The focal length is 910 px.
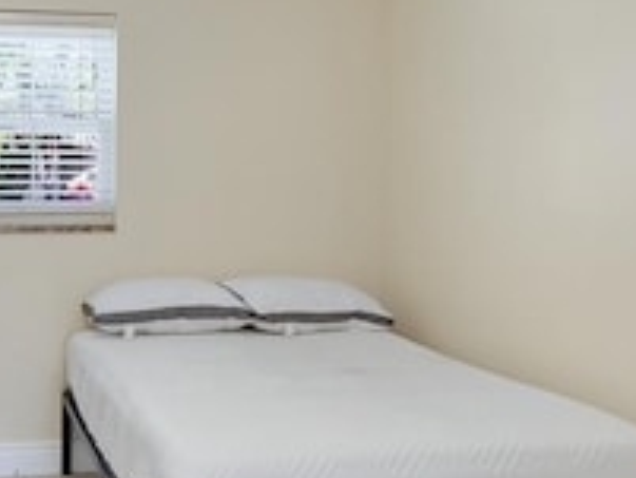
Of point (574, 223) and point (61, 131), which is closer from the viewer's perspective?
point (574, 223)

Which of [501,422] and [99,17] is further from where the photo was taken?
[99,17]

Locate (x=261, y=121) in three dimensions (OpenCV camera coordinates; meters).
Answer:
(-0.27, -0.51, 3.98)

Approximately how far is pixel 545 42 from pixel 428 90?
0.76 metres

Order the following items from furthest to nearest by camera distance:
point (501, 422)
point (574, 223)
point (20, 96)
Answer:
1. point (20, 96)
2. point (574, 223)
3. point (501, 422)

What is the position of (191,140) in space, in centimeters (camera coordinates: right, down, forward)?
(-55, -42, 385)

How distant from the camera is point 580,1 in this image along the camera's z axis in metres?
2.97

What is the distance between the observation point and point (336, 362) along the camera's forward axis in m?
3.14

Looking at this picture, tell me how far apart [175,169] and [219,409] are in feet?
5.44

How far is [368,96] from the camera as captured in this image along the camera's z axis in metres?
4.17

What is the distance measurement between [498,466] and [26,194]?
2224 millimetres

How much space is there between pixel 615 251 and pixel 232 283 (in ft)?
4.86

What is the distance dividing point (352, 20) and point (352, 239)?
97cm

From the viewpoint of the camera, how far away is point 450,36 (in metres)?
3.67

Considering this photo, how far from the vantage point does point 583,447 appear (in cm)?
233

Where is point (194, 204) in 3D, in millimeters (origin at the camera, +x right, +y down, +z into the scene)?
(-543, -151, 3877)

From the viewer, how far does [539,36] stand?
10.4ft

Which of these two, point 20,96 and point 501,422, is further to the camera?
point 20,96

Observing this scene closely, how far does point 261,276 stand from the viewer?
3876 mm

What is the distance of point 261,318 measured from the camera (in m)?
3.62

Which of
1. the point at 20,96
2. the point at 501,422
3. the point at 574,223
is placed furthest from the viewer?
the point at 20,96

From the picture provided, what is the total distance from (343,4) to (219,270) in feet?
4.28

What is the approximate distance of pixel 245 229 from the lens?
3977 millimetres
